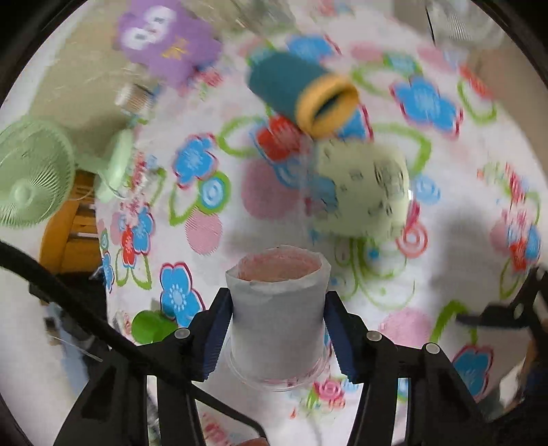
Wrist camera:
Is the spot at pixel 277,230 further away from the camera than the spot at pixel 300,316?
yep
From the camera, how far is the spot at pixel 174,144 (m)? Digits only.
0.266
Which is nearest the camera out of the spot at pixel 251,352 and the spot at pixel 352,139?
spot at pixel 251,352
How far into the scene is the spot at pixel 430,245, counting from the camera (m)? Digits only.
0.145
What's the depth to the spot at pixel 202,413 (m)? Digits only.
0.220
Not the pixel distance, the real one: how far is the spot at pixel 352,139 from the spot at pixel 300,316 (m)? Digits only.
0.164
